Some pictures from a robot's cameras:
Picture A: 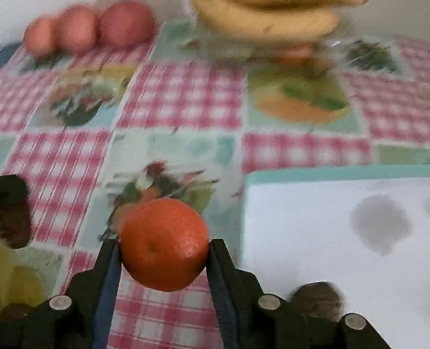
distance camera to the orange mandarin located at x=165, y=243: 0.11 m
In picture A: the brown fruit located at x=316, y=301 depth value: 0.15 m
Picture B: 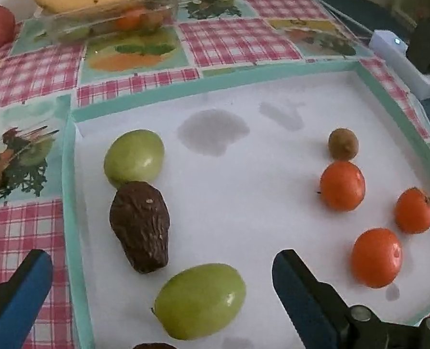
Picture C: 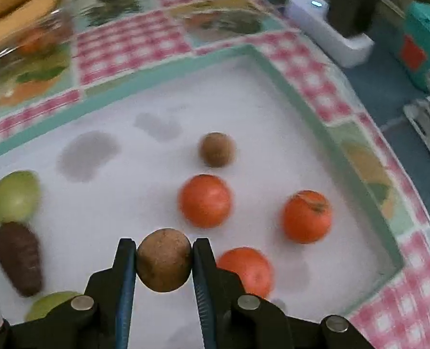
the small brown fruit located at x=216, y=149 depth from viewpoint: 0.21 m
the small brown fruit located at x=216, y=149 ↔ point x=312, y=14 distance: 0.23 m
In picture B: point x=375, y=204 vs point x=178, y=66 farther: point x=178, y=66
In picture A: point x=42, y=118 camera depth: 0.30 m
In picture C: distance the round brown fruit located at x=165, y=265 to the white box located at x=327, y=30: 0.31 m
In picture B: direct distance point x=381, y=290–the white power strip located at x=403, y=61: 0.30 m
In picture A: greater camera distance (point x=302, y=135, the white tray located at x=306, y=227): point x=302, y=135
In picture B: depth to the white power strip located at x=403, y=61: 0.32 m
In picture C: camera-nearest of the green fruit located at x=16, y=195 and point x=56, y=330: point x=56, y=330
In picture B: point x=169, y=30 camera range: 0.34 m
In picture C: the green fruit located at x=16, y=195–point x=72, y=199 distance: 0.05 m
